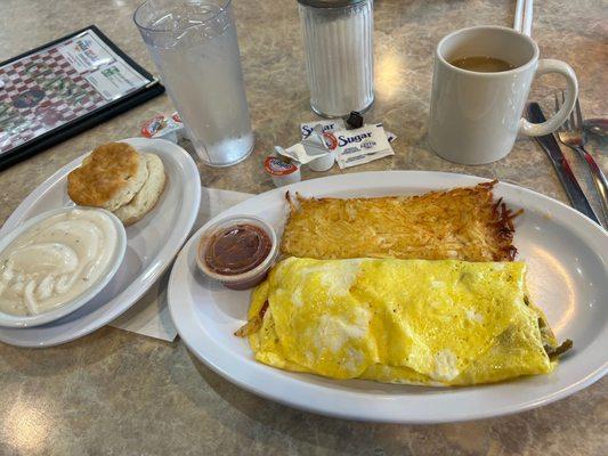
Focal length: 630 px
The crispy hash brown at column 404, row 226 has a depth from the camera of 0.44 meters.
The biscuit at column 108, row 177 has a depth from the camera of 0.48 meters.
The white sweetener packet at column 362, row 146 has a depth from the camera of 0.53 meters.
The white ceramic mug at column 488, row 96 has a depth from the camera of 0.44 meters.
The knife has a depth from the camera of 0.49 meters.
